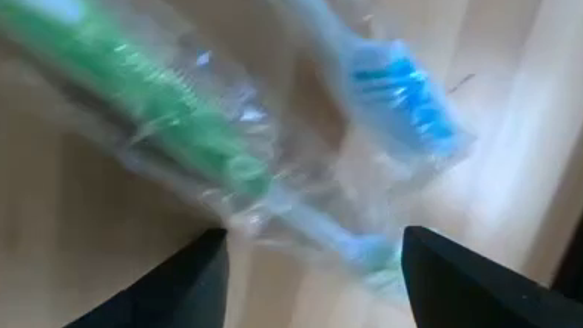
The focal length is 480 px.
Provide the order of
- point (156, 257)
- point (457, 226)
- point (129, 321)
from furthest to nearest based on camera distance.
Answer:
1. point (457, 226)
2. point (156, 257)
3. point (129, 321)

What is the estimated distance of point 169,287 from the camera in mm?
74

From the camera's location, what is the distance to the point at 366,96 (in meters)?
0.10

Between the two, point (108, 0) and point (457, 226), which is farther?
point (457, 226)

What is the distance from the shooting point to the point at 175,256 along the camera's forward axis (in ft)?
0.28

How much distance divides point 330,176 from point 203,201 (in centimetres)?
3.0

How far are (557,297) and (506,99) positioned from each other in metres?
0.07

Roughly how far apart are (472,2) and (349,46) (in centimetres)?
3.4

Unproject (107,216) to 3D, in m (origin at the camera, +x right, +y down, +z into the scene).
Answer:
(-0.032, 0.009, 0.082)

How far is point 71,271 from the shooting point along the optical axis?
0.08m

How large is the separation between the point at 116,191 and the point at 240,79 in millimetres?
29

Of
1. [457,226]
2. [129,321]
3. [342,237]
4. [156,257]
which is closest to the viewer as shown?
[129,321]

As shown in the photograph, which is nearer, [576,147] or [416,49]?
[416,49]

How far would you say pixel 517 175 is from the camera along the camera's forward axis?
5.57 inches

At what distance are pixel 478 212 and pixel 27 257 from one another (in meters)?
0.12

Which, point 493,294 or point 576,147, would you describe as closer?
point 493,294

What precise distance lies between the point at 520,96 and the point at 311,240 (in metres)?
0.07

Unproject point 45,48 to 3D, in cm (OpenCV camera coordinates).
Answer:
(-3.5, -1.7, 6.7)

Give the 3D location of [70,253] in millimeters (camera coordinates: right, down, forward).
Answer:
(-38, 15, 80)

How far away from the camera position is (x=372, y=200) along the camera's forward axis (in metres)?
0.12

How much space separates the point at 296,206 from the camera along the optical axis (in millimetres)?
104

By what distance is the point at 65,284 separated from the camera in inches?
3.18

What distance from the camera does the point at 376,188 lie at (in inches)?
4.57
